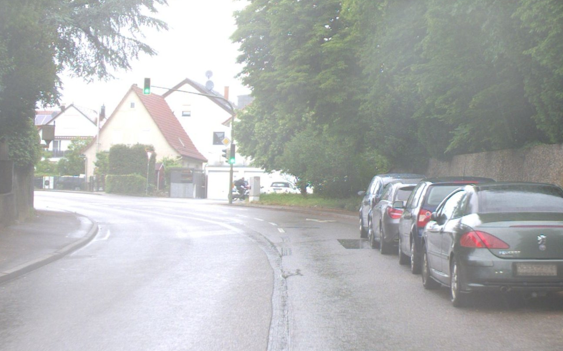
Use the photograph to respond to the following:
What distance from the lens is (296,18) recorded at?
6254 cm

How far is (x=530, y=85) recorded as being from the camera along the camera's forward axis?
35912mm

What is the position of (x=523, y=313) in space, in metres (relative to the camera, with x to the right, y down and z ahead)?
(2.64, 1.50, 16.30)

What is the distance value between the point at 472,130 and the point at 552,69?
11.0m

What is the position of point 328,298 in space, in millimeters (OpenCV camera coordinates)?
(580, 1512, 18488)

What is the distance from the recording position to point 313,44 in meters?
62.6

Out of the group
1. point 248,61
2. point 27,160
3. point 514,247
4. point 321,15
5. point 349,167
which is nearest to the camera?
point 514,247

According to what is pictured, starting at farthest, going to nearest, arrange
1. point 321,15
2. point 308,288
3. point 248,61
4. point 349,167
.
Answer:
point 349,167
point 248,61
point 321,15
point 308,288

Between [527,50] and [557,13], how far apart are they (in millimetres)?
5313

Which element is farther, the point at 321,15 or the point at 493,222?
the point at 321,15

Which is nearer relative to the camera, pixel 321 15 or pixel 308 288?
pixel 308 288

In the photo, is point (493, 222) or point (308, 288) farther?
point (308, 288)

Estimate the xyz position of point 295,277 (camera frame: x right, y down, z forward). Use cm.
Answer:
(21, 146, 2148)

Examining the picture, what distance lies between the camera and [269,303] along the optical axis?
17.5 meters

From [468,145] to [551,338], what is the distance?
29.2 metres

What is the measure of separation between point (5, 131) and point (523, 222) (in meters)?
19.3

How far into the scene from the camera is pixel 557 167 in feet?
112

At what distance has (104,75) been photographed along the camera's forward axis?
2123 inches

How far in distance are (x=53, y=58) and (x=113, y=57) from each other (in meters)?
19.1

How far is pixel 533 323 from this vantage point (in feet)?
50.1

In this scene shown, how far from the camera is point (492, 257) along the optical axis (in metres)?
16.2

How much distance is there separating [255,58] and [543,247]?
50.9 meters

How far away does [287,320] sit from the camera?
15.4 meters
